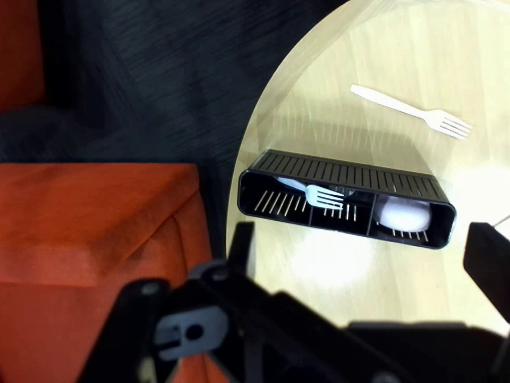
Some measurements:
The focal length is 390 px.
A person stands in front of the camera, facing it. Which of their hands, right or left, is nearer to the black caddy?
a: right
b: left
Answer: b
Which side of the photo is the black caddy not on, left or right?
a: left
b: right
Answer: a
